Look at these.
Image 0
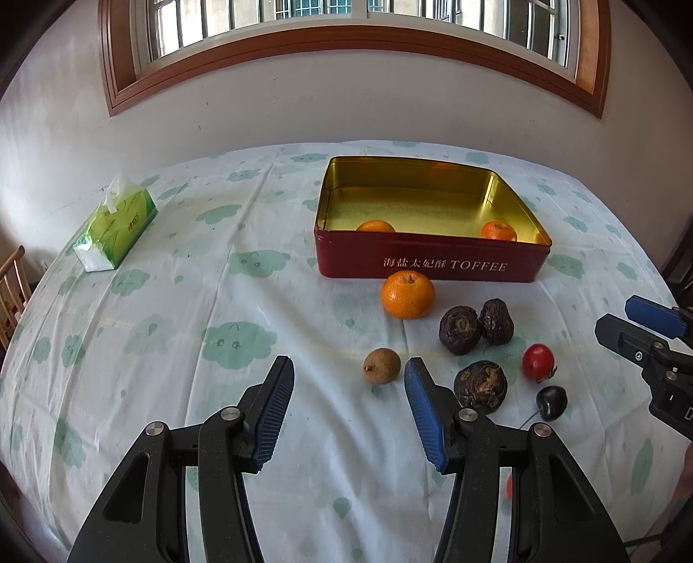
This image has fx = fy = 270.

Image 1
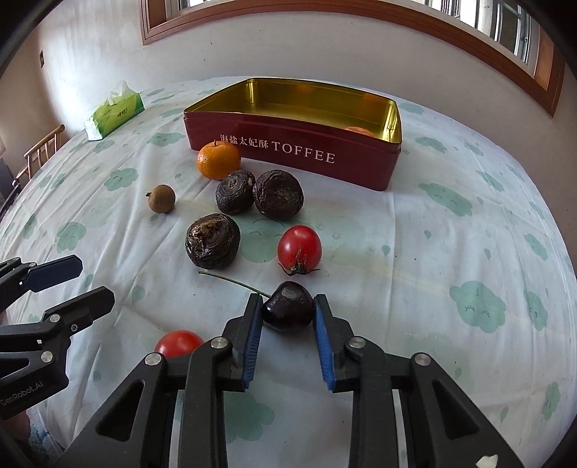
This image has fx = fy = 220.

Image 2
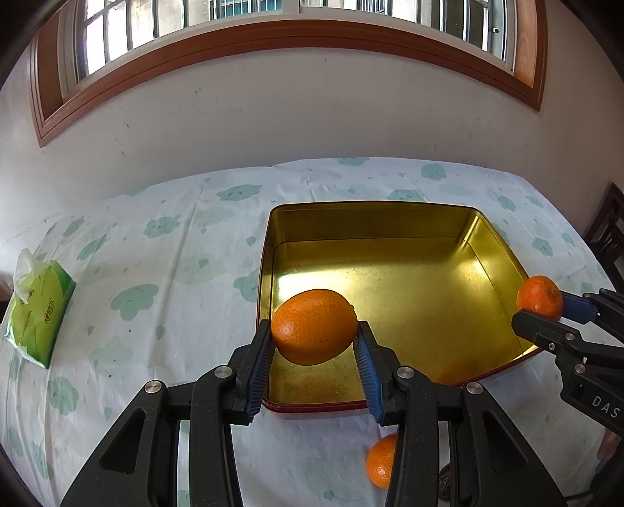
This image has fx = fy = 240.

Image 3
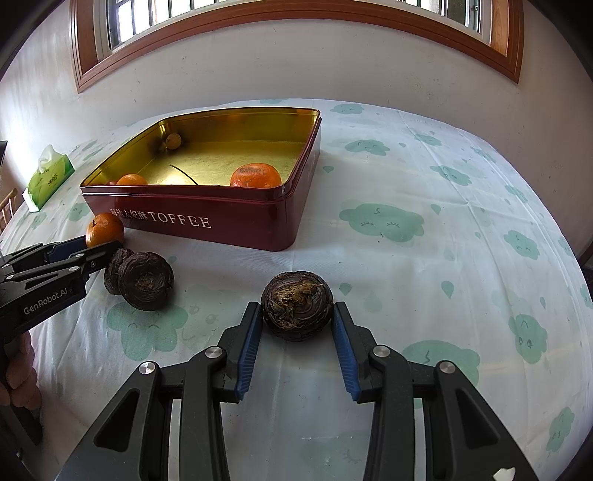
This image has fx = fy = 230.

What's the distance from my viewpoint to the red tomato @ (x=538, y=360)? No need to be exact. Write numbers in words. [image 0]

Sixteen centimetres

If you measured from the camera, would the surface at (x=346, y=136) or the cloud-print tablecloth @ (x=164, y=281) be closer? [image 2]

The cloud-print tablecloth @ (x=164, y=281)

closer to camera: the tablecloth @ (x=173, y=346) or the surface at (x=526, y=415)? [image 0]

The surface at (x=526, y=415)

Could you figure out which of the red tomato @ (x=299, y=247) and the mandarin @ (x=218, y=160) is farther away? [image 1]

The mandarin

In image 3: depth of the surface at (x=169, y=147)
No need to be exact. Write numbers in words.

Twenty-seven centimetres

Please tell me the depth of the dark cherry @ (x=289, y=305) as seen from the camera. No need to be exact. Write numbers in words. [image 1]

Eleven centimetres

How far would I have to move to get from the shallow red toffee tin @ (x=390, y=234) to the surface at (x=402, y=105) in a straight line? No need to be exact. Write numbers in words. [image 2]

Forty centimetres

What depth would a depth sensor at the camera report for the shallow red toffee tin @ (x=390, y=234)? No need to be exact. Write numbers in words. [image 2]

Twenty-five centimetres

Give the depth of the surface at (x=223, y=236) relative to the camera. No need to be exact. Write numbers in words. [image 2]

Twenty-seven centimetres

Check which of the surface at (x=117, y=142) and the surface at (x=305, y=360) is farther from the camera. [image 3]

The surface at (x=117, y=142)

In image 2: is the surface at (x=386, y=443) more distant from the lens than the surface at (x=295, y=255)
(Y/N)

N

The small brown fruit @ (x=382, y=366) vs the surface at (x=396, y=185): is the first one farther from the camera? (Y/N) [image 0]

N

